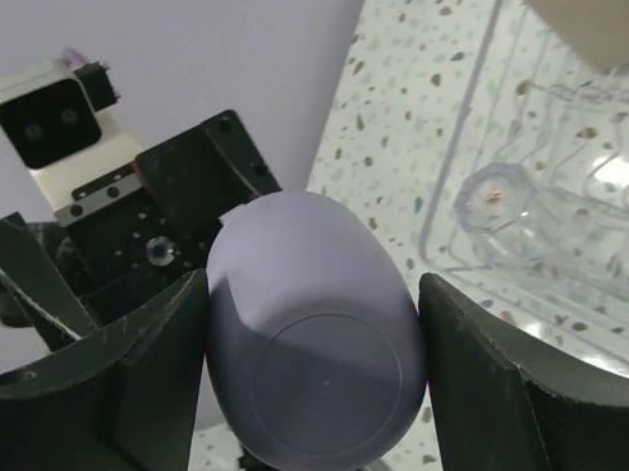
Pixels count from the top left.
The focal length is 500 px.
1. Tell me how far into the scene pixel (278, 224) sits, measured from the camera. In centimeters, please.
Maybe 15.3 centimeters.
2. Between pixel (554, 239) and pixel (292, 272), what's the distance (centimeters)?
It comes to 40.8 centimeters.
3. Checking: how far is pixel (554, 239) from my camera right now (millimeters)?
That's 462 millimeters.
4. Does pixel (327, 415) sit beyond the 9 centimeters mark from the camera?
yep
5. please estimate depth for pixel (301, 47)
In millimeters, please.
Estimated at 783 millimeters.
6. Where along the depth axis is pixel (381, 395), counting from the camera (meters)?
About 0.121 meters from the camera.
